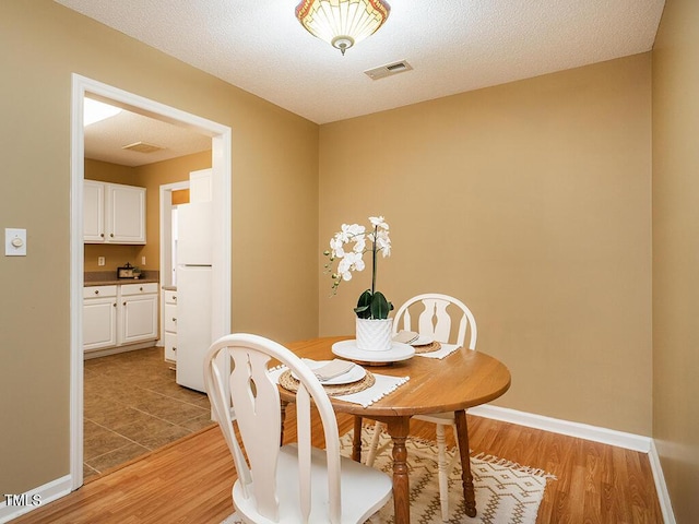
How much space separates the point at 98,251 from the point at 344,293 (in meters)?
3.53

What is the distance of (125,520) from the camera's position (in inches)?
68.1

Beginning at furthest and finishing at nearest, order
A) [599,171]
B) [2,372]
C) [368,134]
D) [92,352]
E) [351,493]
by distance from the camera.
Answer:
[92,352] → [368,134] → [599,171] → [2,372] → [351,493]

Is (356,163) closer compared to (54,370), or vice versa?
(54,370)

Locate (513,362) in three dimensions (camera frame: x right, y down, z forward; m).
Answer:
(1.15, 0.70, 2.80)

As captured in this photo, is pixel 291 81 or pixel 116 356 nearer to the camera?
pixel 291 81

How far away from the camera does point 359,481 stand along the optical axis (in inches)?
48.1

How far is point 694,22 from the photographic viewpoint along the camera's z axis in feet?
4.64

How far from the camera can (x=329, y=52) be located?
2.41 metres

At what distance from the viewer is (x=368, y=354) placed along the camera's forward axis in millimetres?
1602

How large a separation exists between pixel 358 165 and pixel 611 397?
8.18ft

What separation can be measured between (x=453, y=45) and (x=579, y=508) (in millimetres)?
2467

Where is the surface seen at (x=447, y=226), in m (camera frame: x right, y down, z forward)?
(0.74, -0.27, 3.05)

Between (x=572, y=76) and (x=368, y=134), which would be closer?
(x=572, y=76)

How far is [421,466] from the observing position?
2.16m

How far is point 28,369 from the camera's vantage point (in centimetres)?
182

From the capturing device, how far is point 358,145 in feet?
11.5

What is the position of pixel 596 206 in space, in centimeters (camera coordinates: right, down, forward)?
(155, -35, 251)

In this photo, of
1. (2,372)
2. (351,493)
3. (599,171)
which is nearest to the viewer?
(351,493)

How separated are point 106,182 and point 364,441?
451 cm

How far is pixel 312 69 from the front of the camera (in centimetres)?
262

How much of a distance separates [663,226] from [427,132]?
1704 mm

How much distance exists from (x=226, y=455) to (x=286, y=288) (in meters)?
1.36
